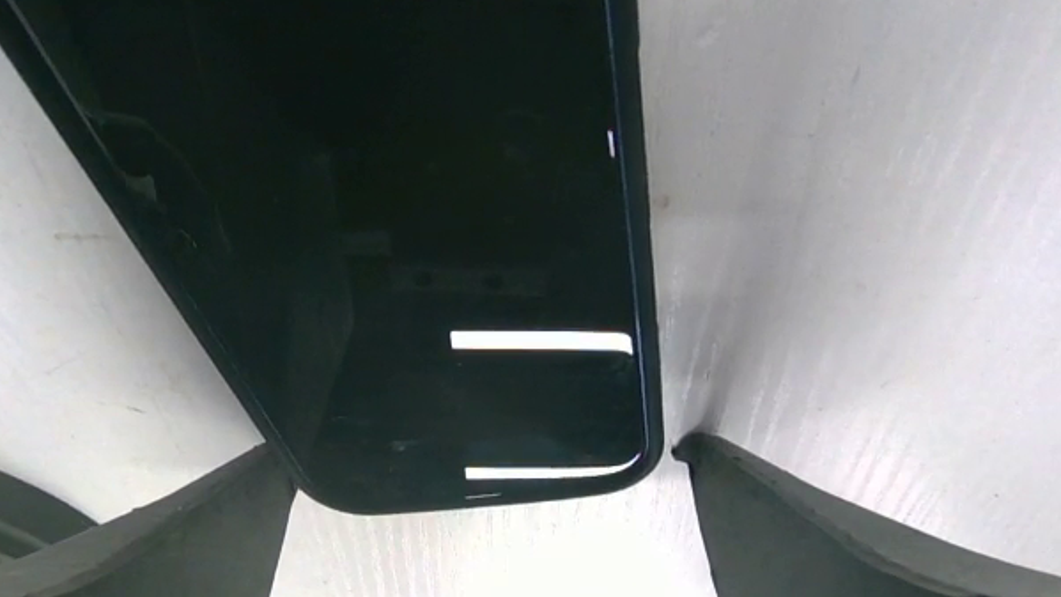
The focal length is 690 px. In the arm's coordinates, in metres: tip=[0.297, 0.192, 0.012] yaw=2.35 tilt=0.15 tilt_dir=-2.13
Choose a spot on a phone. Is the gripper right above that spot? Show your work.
Phone: at (387, 201)
Going straight down, the gripper lands at: (489, 450)
Gap right in the picture ≈ -0.015 m
Gap up in the picture ≈ 0.062 m
Picture right, in the arm's axes = (cos(yaw), sin(yaw)) = (cos(2.35), sin(2.35)) = (-0.703, 0.711)
Picture up, in the arm's axes = (-sin(yaw), cos(yaw)) = (-0.711, -0.703)
Move = gap right · picture right + gap up · picture up = -0.015 · (-0.703, 0.711) + 0.062 · (-0.711, -0.703) = (-0.034, -0.054) m
Goal = tip + move = (0.297, 0.192) + (-0.034, -0.054) = (0.263, 0.138) m
Length of the move = √((-0.034)² + (-0.054)²) = 0.064 m
Lined up (within 0.02 m)? 0.064 ≥ 0.02, so no
